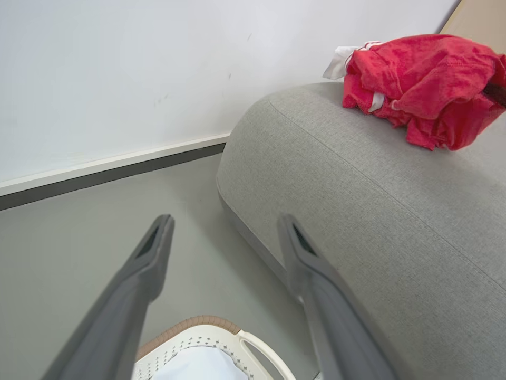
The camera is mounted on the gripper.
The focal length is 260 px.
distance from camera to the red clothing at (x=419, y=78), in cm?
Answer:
34
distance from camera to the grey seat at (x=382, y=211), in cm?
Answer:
33
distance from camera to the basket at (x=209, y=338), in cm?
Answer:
36
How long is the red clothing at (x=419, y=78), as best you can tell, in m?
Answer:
0.21
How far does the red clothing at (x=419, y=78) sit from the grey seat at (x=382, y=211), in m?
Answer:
0.19
